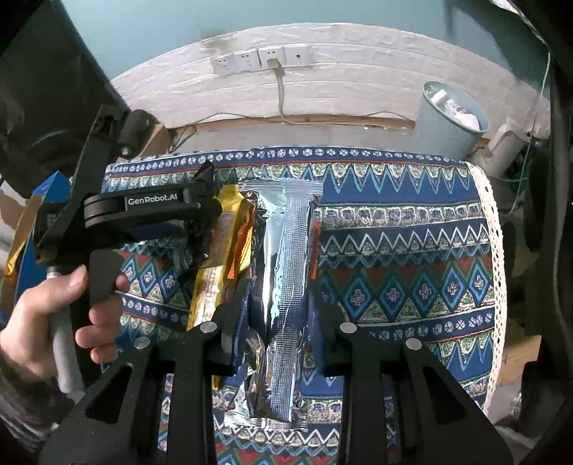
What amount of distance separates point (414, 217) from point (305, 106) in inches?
27.44

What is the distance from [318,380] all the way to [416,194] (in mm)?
225

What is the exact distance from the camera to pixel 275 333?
0.322 feet

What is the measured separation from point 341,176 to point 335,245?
3.10 inches

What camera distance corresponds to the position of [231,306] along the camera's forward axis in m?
0.093

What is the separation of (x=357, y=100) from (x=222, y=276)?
0.773 m

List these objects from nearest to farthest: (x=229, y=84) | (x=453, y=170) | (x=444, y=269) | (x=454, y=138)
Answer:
(x=444, y=269) < (x=453, y=170) < (x=454, y=138) < (x=229, y=84)

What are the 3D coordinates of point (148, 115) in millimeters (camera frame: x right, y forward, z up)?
(-584, 778, 527)

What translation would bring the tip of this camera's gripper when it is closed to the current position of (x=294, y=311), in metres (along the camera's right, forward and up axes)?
(0.007, -0.028, -0.002)

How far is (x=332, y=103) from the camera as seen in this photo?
0.699 metres

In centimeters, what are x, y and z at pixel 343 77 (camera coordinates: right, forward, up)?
(22.4, 58.4, 51.5)

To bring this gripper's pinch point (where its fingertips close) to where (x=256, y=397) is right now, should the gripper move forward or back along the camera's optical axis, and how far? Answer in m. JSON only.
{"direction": "back", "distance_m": 0.039}

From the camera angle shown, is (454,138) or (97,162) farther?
(454,138)

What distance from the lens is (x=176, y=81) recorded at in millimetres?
647

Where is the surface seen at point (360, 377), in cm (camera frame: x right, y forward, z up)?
(2.5, 5.3, -4.4)

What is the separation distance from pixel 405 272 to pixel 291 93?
28.89 inches

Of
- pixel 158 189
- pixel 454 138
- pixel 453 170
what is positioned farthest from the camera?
pixel 454 138

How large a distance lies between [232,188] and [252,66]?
2.006 feet

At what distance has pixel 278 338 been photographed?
0.321 feet

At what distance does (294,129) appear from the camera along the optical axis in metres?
0.786

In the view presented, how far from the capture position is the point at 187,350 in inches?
2.53

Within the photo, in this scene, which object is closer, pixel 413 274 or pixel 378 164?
pixel 413 274

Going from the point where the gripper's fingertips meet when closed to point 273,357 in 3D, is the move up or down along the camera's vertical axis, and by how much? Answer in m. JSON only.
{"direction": "down", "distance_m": 0.025}

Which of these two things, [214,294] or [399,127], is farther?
[399,127]

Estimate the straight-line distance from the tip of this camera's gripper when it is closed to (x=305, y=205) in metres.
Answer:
0.054

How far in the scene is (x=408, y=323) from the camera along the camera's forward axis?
177mm

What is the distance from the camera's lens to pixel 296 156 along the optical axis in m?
0.250
